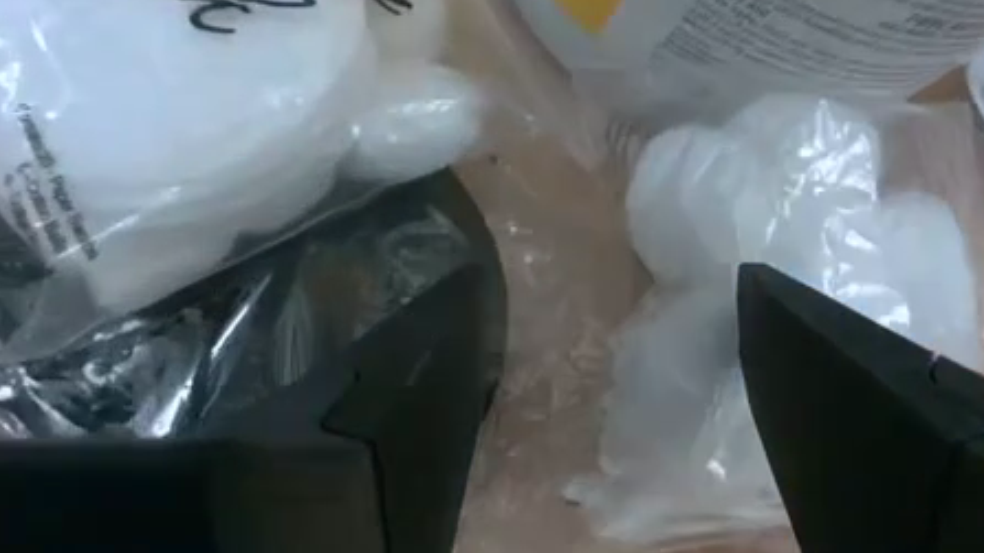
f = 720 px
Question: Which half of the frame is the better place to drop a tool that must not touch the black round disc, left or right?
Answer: Right

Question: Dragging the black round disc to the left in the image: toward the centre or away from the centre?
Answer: Away from the centre

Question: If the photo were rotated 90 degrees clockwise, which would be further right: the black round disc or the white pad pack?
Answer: The white pad pack

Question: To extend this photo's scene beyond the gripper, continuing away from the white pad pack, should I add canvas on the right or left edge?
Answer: Right

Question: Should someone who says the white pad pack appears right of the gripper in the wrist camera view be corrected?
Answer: Yes

